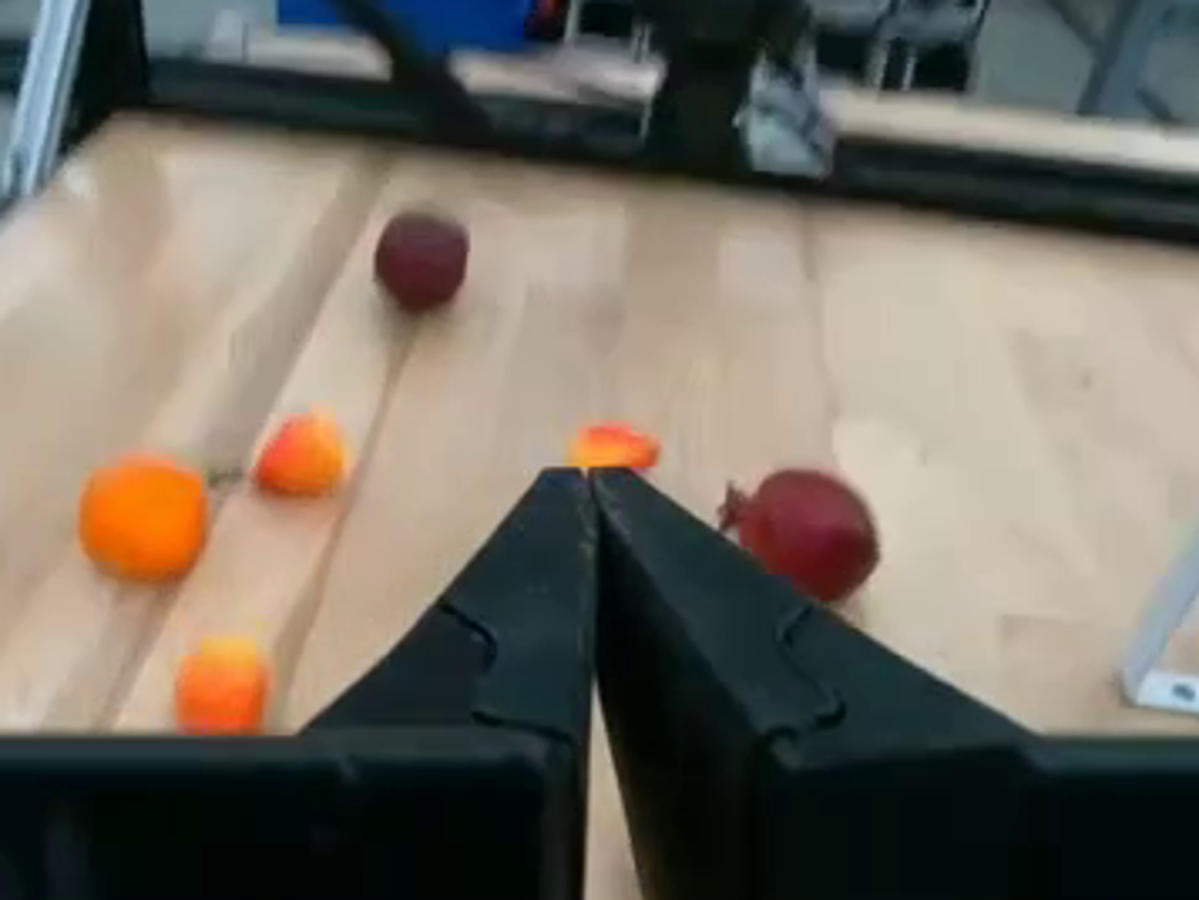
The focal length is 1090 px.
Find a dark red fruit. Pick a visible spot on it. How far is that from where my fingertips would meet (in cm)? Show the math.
Where the fingertips would meet: pixel (583, 512), depth ≈ 10.9 cm
Dark red fruit: pixel (804, 532), depth ≈ 36.6 cm
Forward = object depth - fingertip depth = 36.6 - 10.9 = 25.7 cm
Right of the fingertips ≈ 9.9 cm
Down from the fingertips ≈ 5.1 cm
Total distance = √(forward² + right² + down²) = √(25.7² + 9.9² + 5.1²) = 28.0 cm
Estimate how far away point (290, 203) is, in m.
0.603
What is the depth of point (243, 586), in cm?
37.7
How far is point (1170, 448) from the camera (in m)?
0.471
